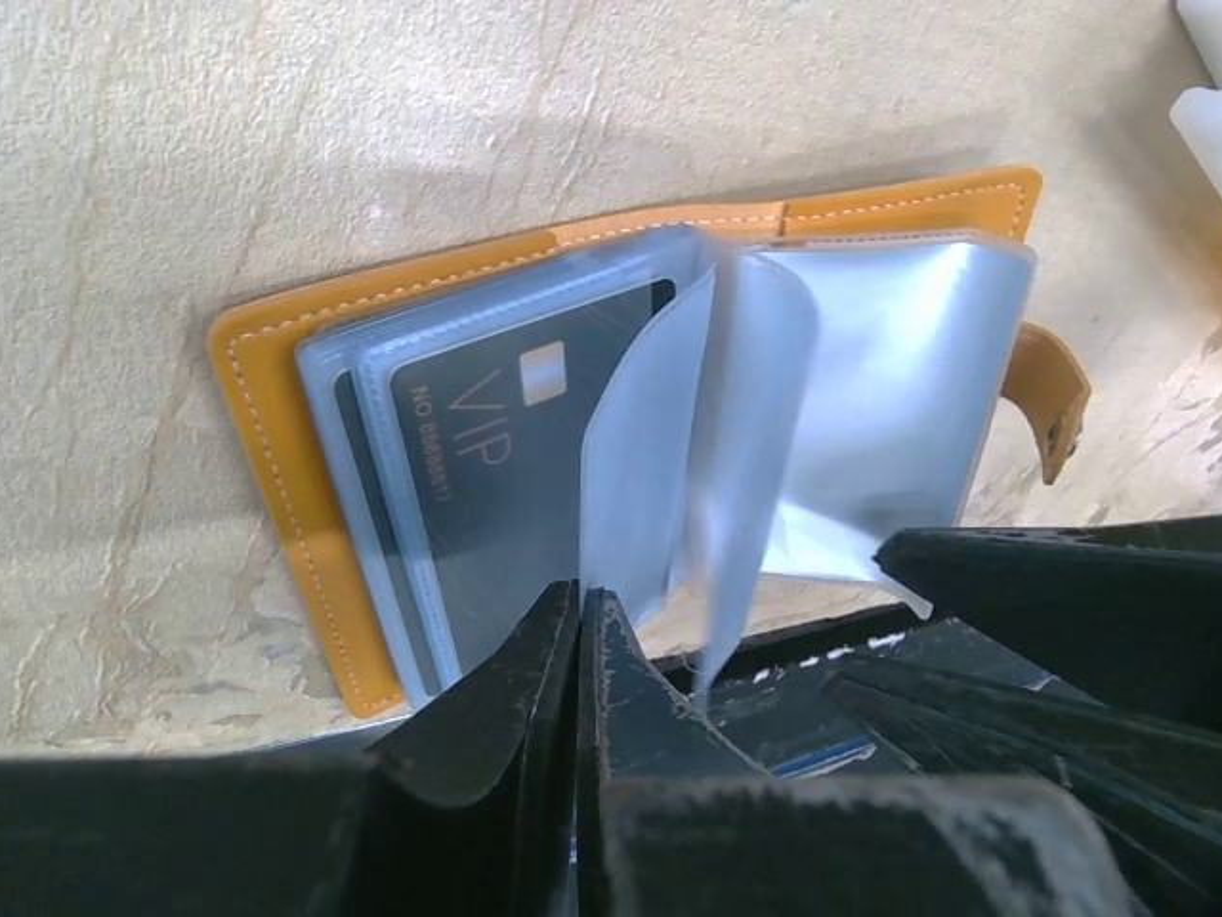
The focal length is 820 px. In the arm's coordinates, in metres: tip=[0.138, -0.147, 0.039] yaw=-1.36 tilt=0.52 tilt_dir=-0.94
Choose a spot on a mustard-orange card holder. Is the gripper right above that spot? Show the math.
Mustard-orange card holder: at (270, 405)
Going straight down, the gripper lands at: (539, 533)
Offset right in the picture ≈ -0.041 m
Offset up in the picture ≈ 0.036 m
Picture right, in the arm's axes = (cos(yaw), sin(yaw)) = (cos(-1.36), sin(-1.36)) = (0.209, -0.978)
Picture up, in the arm's axes = (-sin(yaw), cos(yaw)) = (0.978, 0.209)
Move = offset right × picture right + offset up × picture up = -0.041 × (0.209, -0.978) + 0.036 × (0.978, 0.209) = (0.027, 0.048) m
Goal = tip + move = (0.138, -0.147) + (0.027, 0.048) = (0.165, -0.099) m
Distance to move = √(0.027² + 0.048²) = 0.055 m
Lined up (within 0.02 m)? 0.055 ≥ 0.02, so no
